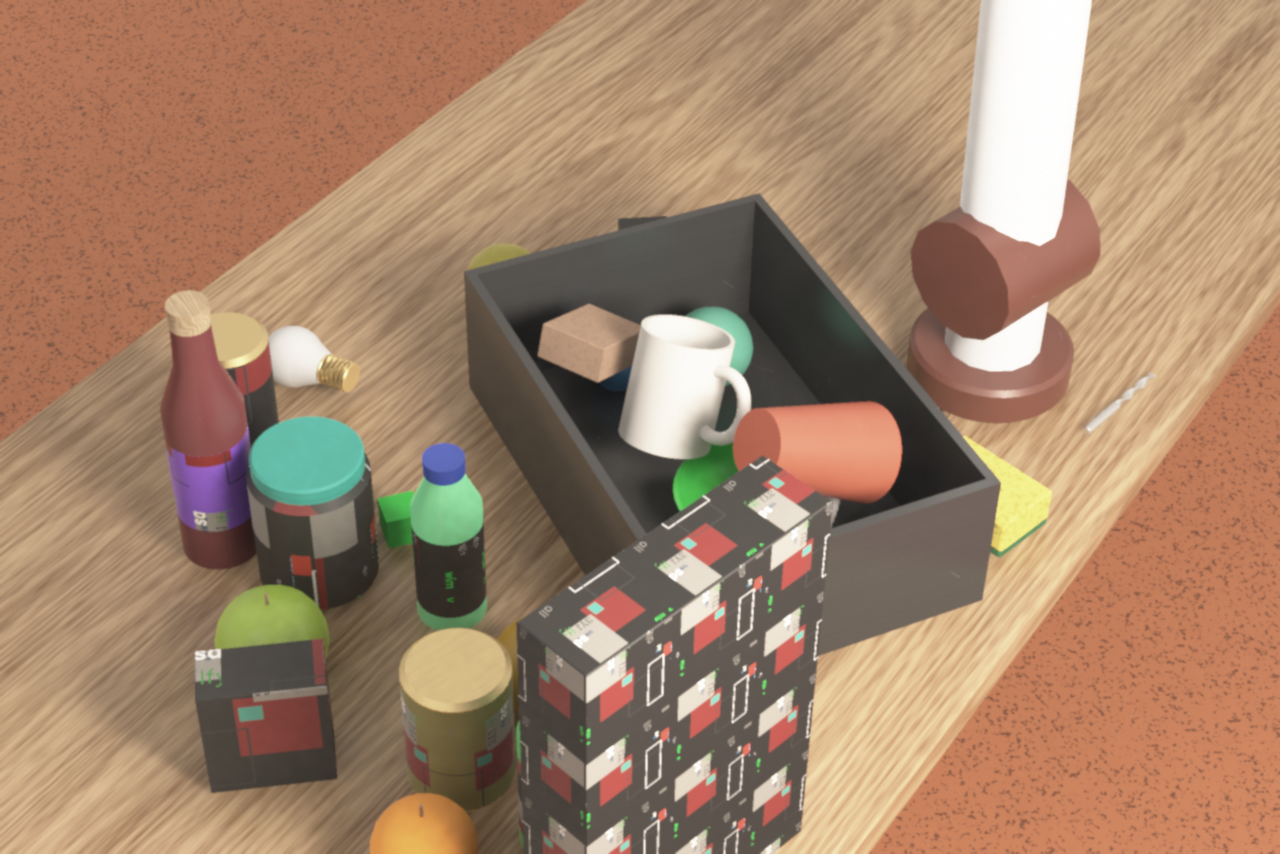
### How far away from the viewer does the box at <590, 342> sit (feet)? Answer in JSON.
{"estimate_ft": 5.7}

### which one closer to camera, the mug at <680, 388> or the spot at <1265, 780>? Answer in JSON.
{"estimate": "mug at <680, 388>"}

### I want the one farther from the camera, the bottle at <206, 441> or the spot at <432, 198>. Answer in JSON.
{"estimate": "spot at <432, 198>"}

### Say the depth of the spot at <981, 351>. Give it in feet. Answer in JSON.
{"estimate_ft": 6.0}

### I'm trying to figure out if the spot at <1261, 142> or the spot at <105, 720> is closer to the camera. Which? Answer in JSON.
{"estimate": "spot at <105, 720>"}

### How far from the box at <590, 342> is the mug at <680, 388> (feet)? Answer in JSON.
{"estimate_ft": 0.3}

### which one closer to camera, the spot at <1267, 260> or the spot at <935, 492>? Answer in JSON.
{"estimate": "spot at <935, 492>"}

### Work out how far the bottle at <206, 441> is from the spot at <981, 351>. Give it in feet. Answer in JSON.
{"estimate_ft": 2.0}

